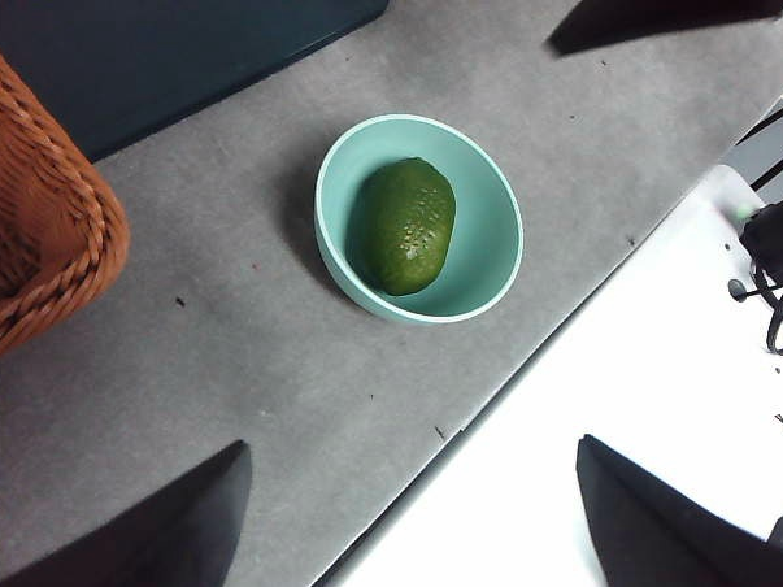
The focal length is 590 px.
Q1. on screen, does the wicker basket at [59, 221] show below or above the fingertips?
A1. above

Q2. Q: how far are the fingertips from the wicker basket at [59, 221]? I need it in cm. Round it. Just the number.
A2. 21

